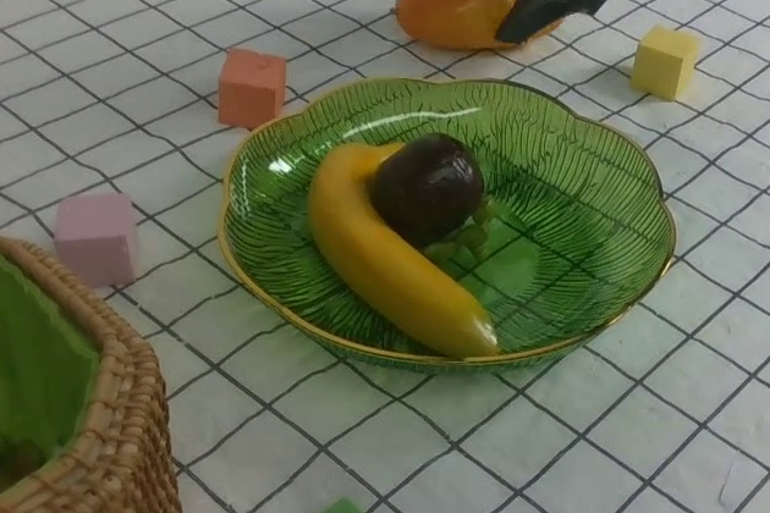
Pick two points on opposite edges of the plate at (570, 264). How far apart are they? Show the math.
True size: about 25.2 cm
Edges: (220, 220), (675, 231)
Size in the image = sqrt((675 - 220)^2 + (231 - 220)^2) = 455 px
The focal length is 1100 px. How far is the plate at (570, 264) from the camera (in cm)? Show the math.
Depth = focal length * true size / size in the image = 1100 * 25.2 / 455 = 60.9 cm
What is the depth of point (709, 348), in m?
0.608
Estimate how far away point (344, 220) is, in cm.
59.4
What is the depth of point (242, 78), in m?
0.705
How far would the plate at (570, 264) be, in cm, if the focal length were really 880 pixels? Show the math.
Depth = focal length * true size / size in the image = 880 * 25.2 / 455 = 48.7 cm
